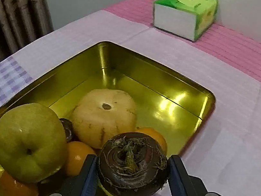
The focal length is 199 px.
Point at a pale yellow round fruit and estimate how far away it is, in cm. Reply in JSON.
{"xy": [103, 115], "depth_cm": 17.9}
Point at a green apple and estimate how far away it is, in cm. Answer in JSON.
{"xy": [29, 141], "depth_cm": 12.4}
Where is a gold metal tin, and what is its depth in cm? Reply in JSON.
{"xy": [166, 74], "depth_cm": 21.7}
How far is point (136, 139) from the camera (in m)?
0.11
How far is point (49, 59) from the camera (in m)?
0.32
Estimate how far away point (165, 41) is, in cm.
33.5
